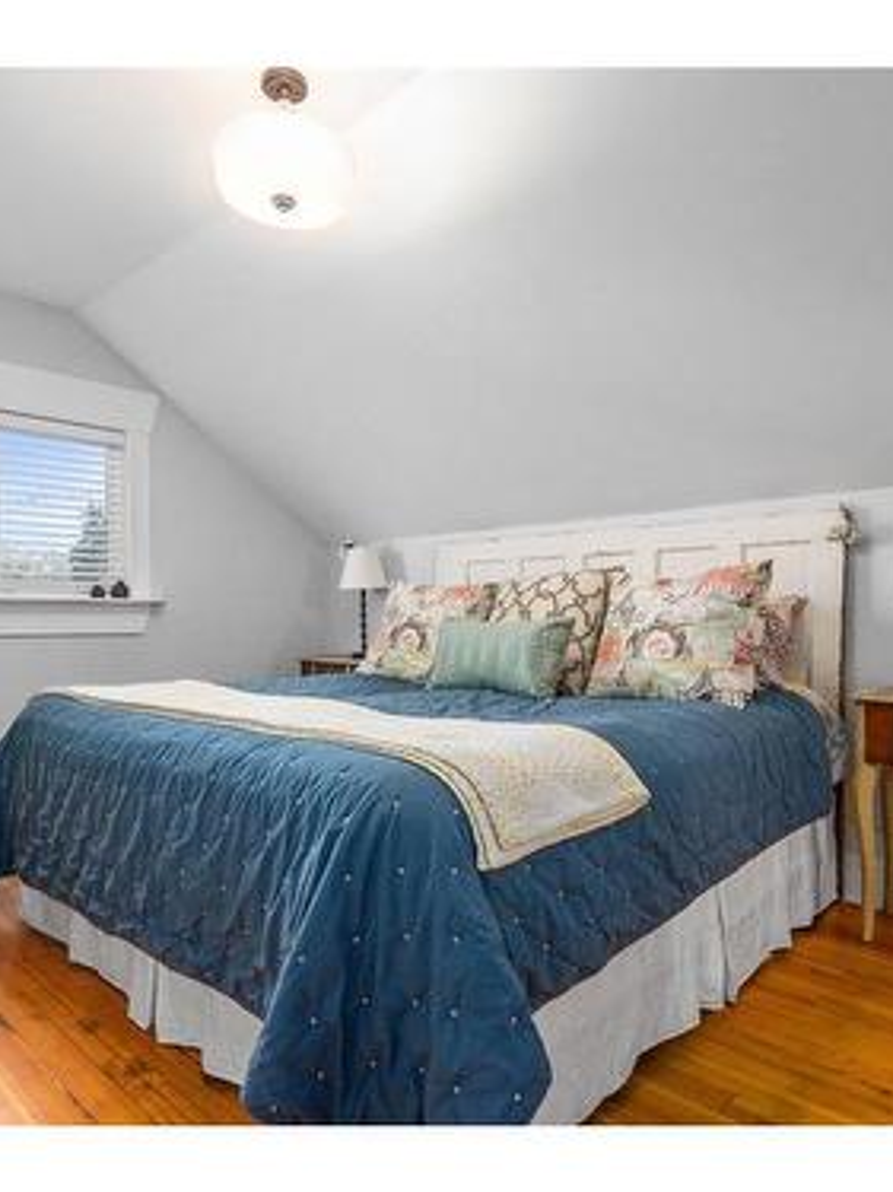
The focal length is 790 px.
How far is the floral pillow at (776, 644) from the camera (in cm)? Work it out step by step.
Edge pixels: (783, 596), (777, 683)
True size ≈ 28.3 cm
Size in the image = √((783 - 777)² + (683 - 596)²) = 87 px
Distance = focal length × true size / size in the image = 790 × 28.3 / 87 = 257.0 cm
